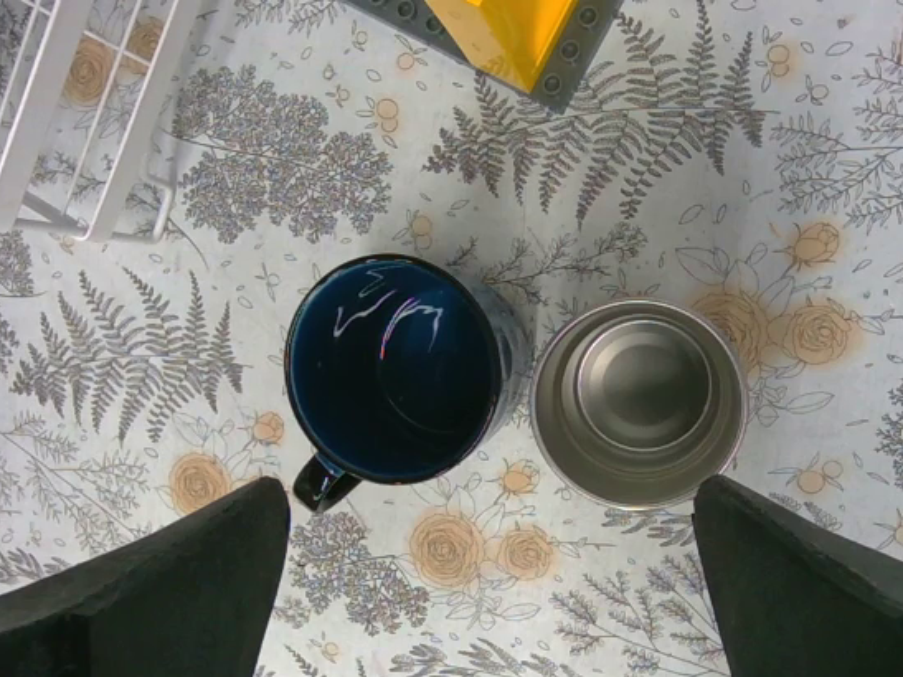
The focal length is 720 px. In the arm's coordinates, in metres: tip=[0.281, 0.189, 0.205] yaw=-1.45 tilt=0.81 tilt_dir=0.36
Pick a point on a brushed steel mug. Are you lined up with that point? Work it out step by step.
Brushed steel mug: at (639, 395)
Where the gripper would land if it went straight down: (595, 404)
Gap right in the image ≈ 0.021 m
Gap up in the image ≈ 0.005 m
Image right, in the arm's axes = (cos(yaw), sin(yaw)) = (cos(-1.45), sin(-1.45)) = (0.121, -0.993)
Image up, in the arm's axes = (-sin(yaw), cos(yaw)) = (0.993, 0.121)
Move = gap right × image right + gap up × image up = 0.021 × (0.121, -0.993) + 0.005 × (0.993, 0.121) = (0.008, -0.020) m
Target = tip + move = (0.281, 0.189) + (0.008, -0.020) = (0.289, 0.169) m
Distance to move = √(0.008² + (-0.020)²) = 0.022 m
Lined up (within 0.02 m)? 0.022 ≥ 0.02, so no
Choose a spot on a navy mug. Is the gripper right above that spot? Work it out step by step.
Navy mug: at (406, 339)
Where the gripper would land if it went straight down: (595, 404)
Gap right in the image ≈ -0.092 m
Gap up in the image ≈ 0.031 m
Image right, in the arm's axes = (cos(yaw), sin(yaw)) = (cos(-1.45), sin(-1.45)) = (0.121, -0.993)
Image up, in the arm's axes = (-sin(yaw), cos(yaw)) = (0.993, 0.121)
Move = gap right × image right + gap up × image up = -0.092 × (0.121, -0.993) + 0.031 × (0.993, 0.121) = (0.020, 0.095) m
Target = tip + move = (0.281, 0.189) + (0.020, 0.095) = (0.301, 0.284) m
Distance to move = √(0.020² + 0.095²) = 0.097 m
Lined up (within 0.02 m)? 0.097 ≥ 0.02, so no
